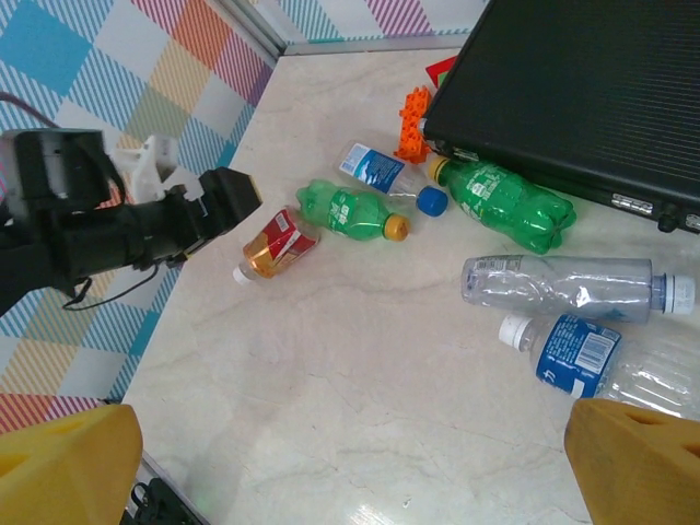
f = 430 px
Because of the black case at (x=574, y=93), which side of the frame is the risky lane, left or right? right
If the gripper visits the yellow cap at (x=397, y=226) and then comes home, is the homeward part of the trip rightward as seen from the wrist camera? no
